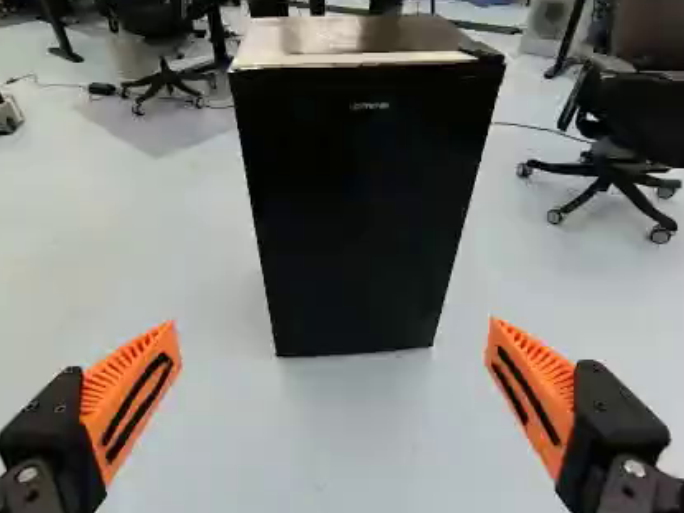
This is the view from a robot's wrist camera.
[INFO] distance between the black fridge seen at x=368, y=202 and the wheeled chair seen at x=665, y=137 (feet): 3.7
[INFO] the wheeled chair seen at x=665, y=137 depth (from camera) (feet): 4.2
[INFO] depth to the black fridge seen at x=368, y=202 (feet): 2.6
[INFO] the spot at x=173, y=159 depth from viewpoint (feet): 6.6
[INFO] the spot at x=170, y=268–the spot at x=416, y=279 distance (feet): 3.0
